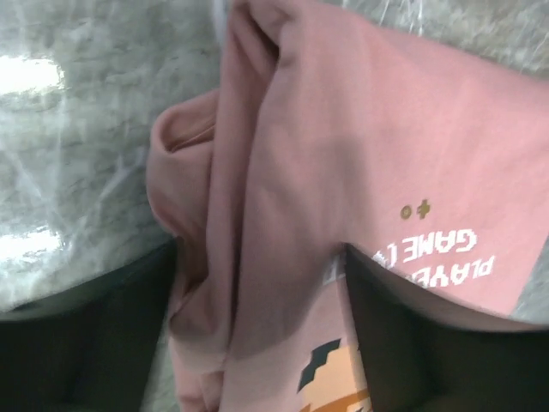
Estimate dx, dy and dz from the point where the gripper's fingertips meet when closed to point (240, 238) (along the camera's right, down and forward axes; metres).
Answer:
(-0.007, -0.006, -0.021)

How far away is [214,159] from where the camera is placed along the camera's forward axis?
0.126 meters

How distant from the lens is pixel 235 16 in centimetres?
13.1

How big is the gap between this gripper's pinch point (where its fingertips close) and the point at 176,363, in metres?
0.085

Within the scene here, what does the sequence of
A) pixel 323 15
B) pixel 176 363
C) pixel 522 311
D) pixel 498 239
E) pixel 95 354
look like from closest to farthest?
pixel 95 354
pixel 323 15
pixel 176 363
pixel 498 239
pixel 522 311

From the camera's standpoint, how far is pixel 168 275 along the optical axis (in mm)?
129

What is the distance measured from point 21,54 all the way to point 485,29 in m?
0.230

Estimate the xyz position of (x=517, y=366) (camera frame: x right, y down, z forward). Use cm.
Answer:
(3.3, 2.2, 4.5)

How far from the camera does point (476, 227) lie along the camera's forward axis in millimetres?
198

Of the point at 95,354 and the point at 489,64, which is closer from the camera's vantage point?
the point at 95,354

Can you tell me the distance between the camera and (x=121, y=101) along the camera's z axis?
0.424 ft

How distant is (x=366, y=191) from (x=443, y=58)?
8.0cm

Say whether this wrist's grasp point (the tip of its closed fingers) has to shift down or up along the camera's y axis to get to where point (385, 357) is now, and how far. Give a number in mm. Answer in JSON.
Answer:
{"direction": "down", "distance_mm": 22}

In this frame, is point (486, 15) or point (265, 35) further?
point (486, 15)

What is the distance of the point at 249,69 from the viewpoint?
0.129m

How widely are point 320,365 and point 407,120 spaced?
125mm

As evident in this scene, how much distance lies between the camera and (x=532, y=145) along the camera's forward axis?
195 millimetres

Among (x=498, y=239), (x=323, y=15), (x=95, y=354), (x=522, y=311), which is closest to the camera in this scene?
(x=95, y=354)

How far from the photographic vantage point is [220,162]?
126 mm

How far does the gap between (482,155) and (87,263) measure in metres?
0.207

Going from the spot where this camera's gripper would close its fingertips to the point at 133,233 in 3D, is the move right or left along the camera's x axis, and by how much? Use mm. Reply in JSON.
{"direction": "left", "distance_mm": 56}

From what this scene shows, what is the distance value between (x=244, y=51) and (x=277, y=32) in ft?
0.048

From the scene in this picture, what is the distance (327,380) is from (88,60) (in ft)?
0.582

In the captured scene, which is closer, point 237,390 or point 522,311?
point 237,390

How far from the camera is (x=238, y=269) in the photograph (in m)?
0.129

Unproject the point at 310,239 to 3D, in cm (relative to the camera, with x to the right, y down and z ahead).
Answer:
(1.5, 1.2, 13.4)

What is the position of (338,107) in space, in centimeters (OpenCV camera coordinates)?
(2.6, -3.9, 13.2)
